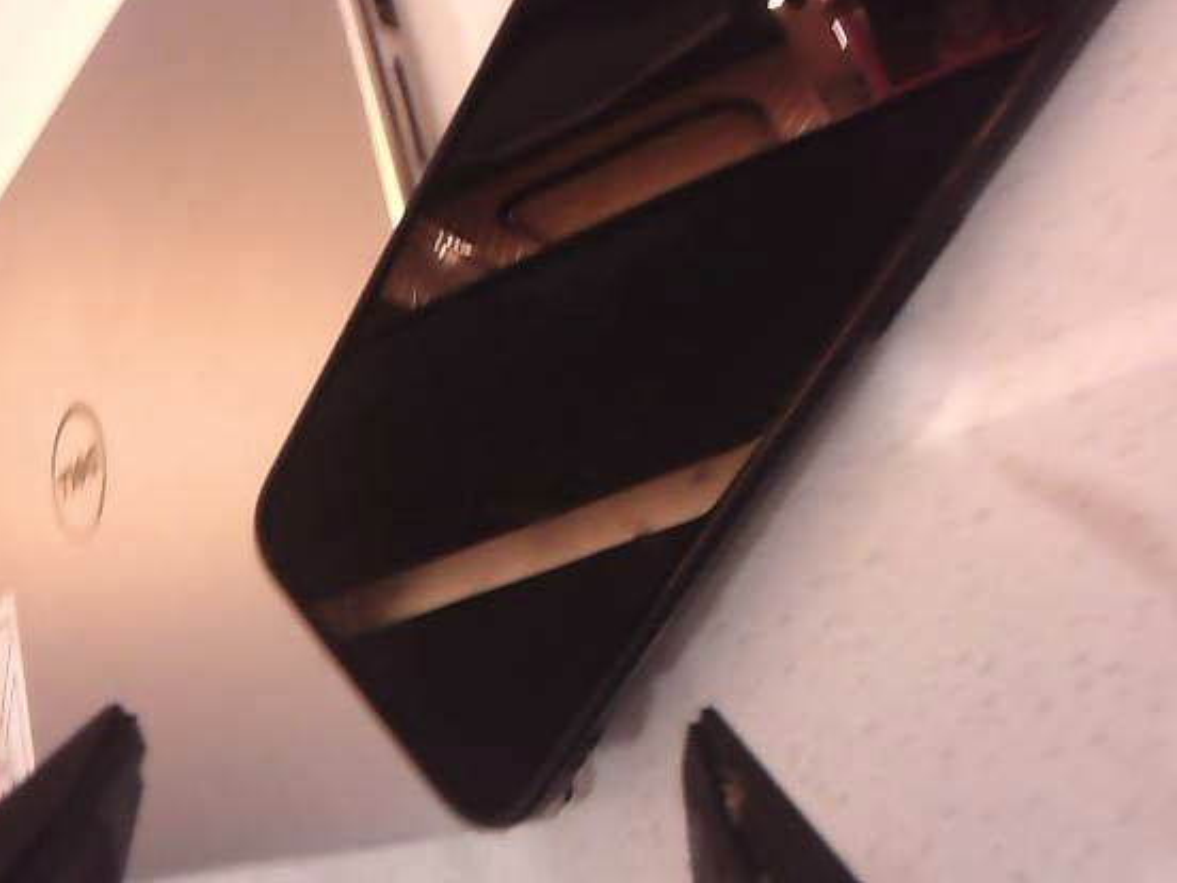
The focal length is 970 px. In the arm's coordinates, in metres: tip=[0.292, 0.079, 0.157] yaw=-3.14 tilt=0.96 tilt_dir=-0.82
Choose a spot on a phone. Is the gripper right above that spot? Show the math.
Phone: pixel (753, 88)
Where the gripper would land: (804, 648)
Gap right in the image ≈ 0.003 m
Gap up in the image ≈ 0.083 m
Image right, in the arm's axes = (cos(yaw), sin(yaw)) = (cos(-3.14), sin(-3.14)) = (-1.000, -0.002)
Image up, in the arm's axes = (-sin(yaw), cos(yaw)) = (0.002, -1.000)
Move = gap right * image right + gap up * image up = 0.003 * (-1.000, -0.002) + 0.083 * (0.002, -1.000) = (-0.003, -0.083) m
Goal = tip + move = (0.292, 0.079) + (-0.003, -0.083) = (0.289, -0.004) m
Length of the move = sqrt((-0.003)^2 + (-0.083)^2) = 0.083 m
Lined up (within 0.02 m)? 0.083 >= 0.02, so no
